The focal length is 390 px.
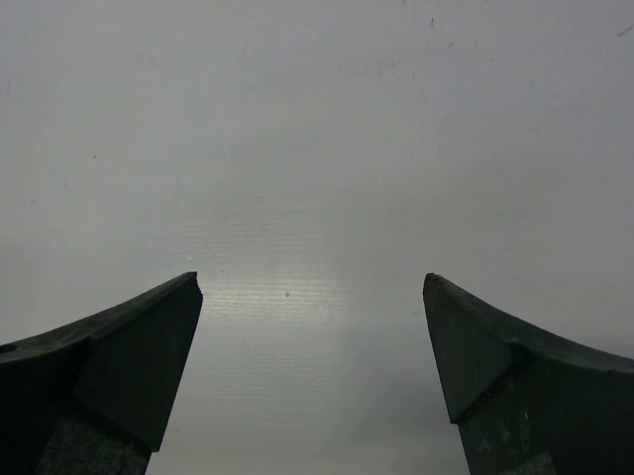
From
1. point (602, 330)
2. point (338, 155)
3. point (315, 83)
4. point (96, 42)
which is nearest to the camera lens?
point (602, 330)

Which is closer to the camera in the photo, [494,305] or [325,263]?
[494,305]

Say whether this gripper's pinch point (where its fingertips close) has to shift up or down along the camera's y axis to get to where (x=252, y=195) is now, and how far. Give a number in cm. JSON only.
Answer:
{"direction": "up", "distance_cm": 5.3}

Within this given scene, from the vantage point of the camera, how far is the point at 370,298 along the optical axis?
0.292 m

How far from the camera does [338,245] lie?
30.7 cm

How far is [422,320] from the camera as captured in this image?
28.1 centimetres

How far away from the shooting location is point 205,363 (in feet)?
1.004

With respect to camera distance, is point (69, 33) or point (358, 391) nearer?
point (358, 391)

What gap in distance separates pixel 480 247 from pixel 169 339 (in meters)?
0.232

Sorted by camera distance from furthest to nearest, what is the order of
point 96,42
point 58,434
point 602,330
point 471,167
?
point 96,42
point 471,167
point 602,330
point 58,434

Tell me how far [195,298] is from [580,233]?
26.4 centimetres

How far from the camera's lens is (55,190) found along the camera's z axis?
14.84 inches

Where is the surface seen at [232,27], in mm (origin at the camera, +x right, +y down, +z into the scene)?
(-93, -206, 382)

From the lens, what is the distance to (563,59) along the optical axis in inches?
12.06

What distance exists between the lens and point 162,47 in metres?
0.393

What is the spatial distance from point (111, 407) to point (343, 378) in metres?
0.214

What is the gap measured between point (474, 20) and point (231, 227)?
0.273 meters

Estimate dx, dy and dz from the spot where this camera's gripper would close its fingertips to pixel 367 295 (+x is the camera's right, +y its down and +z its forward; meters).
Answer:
(0.037, 0.027, 0.144)

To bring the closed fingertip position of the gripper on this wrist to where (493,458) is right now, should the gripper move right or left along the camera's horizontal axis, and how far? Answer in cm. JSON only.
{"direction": "right", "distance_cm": 4.4}

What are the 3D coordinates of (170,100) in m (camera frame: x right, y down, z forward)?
(-0.150, -0.130, 0.375)

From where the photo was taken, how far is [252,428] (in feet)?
0.943

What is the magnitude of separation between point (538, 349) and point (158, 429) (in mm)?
105

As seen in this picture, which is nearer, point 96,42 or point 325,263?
point 325,263

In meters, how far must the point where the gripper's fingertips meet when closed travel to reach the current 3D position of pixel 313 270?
0.157

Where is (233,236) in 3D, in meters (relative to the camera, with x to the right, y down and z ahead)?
(-0.078, 0.001, 0.327)

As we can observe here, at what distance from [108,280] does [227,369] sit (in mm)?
138

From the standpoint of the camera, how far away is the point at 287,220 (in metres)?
0.321
